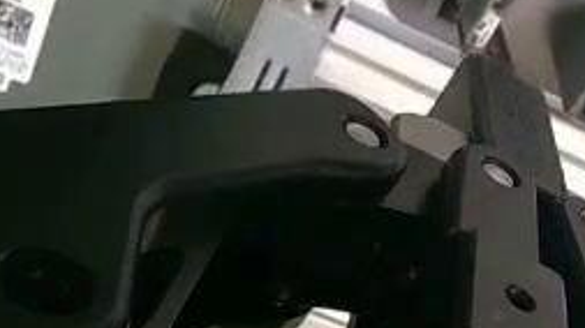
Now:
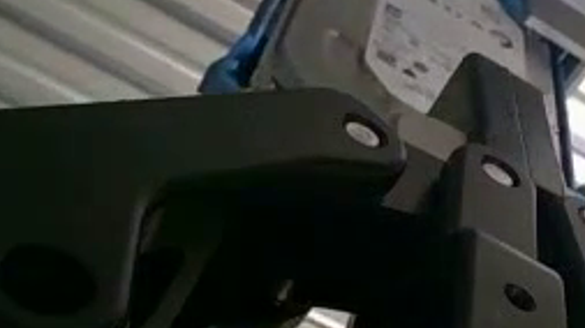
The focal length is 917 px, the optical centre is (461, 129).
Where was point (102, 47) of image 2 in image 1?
hidden
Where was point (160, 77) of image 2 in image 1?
hidden
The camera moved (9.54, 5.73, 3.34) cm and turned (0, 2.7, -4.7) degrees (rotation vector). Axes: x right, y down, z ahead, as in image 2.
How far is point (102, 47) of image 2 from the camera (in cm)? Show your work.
Same point in image 1: hidden, so can't triangulate
Depth ~ 39.0 cm
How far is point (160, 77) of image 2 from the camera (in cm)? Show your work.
Same point in image 1: hidden, so can't triangulate
Depth ~ 39.8 cm
